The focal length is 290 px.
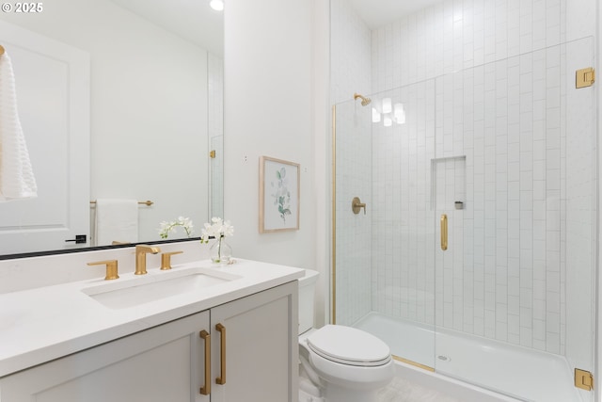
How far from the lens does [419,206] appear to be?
230cm

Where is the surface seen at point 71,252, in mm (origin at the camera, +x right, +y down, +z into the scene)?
(-795, 180, 1010)

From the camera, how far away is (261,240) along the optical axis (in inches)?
69.7

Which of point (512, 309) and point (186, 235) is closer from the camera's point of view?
point (186, 235)

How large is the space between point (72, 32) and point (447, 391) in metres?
2.56

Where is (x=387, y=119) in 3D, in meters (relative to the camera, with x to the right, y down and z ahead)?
(0.71, -0.67, 2.39)

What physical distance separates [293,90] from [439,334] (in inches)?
85.5

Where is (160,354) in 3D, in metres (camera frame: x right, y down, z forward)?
(-0.35, 0.38, 0.73)

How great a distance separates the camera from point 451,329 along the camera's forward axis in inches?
92.0

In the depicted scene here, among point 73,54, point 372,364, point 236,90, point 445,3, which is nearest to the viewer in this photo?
point 73,54

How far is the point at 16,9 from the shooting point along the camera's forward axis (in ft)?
3.01

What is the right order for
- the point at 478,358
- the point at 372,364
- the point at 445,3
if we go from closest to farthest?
1. the point at 372,364
2. the point at 478,358
3. the point at 445,3

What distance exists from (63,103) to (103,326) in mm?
806

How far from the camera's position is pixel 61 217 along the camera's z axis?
100 cm

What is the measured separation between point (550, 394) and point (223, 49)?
2.64 metres

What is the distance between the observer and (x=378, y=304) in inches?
101

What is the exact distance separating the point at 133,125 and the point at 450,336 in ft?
8.44

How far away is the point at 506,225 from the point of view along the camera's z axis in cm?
217

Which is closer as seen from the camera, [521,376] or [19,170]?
[19,170]

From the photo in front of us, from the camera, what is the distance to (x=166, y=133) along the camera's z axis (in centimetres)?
132

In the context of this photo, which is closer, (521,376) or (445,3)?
(521,376)

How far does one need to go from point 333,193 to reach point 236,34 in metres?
1.26

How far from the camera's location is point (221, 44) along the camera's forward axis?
1.51m
